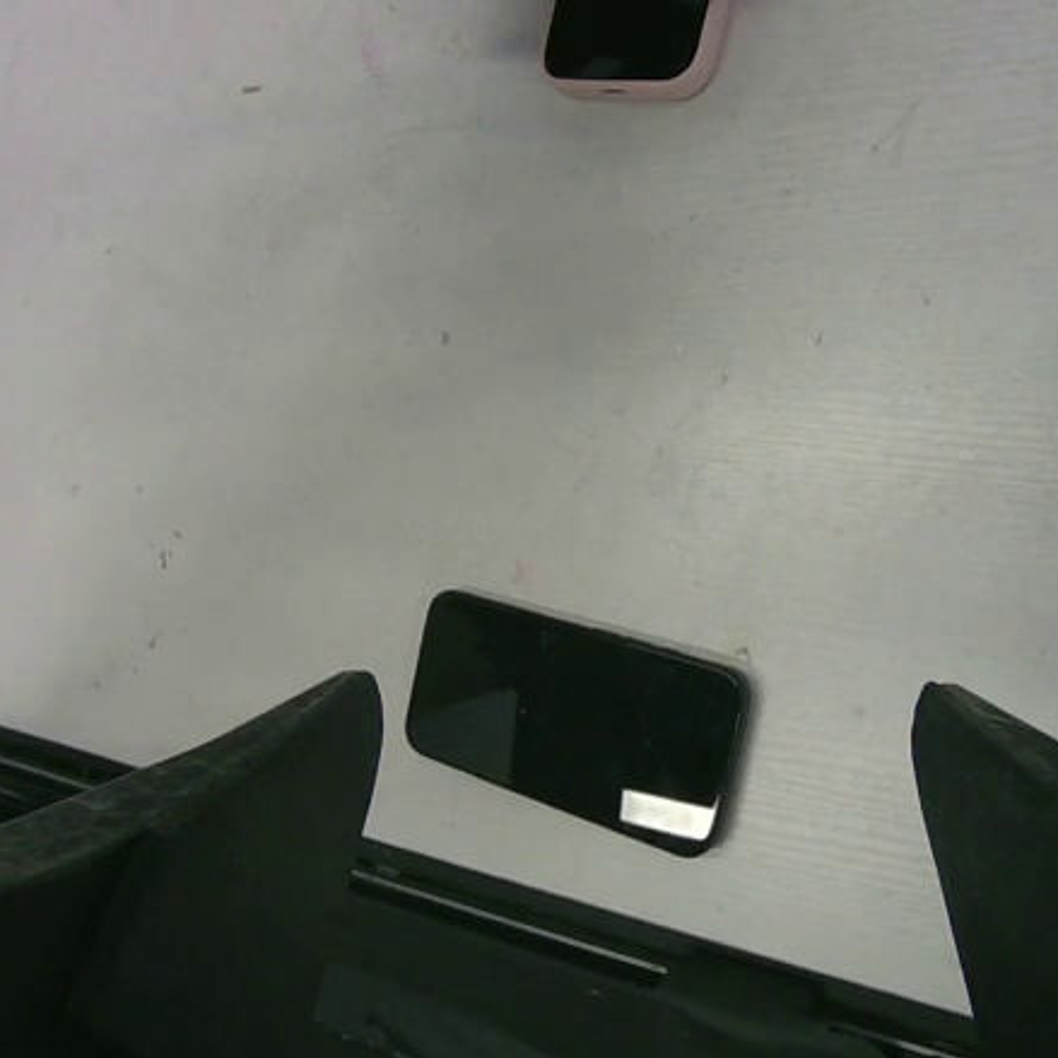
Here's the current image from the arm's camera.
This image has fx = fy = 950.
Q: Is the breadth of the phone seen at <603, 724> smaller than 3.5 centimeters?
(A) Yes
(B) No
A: B
